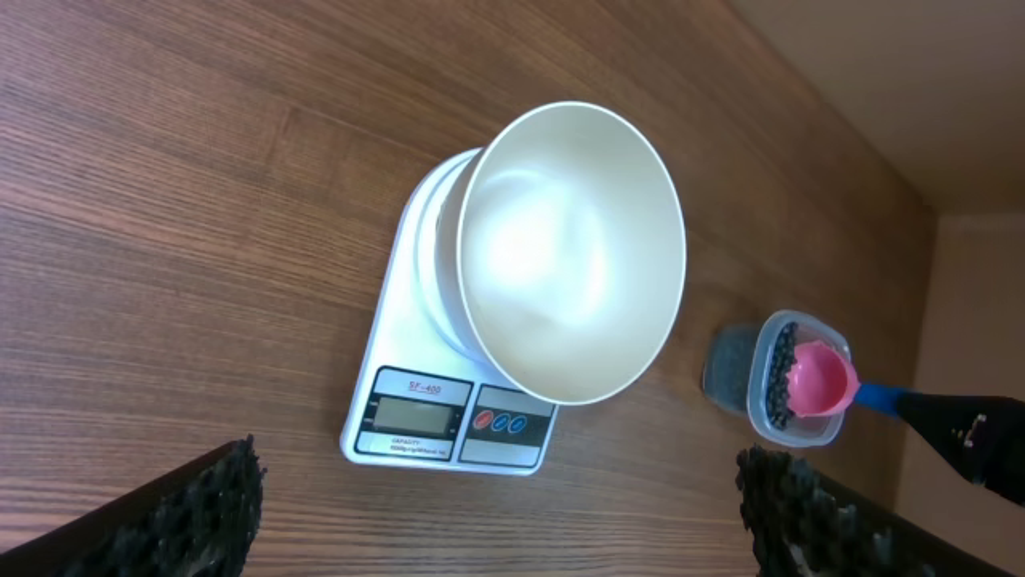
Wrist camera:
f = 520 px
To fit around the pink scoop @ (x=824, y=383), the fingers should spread 6.5 cm.
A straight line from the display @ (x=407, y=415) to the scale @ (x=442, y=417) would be 2.5 cm long.
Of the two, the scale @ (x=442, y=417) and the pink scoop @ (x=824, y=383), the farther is the pink scoop.
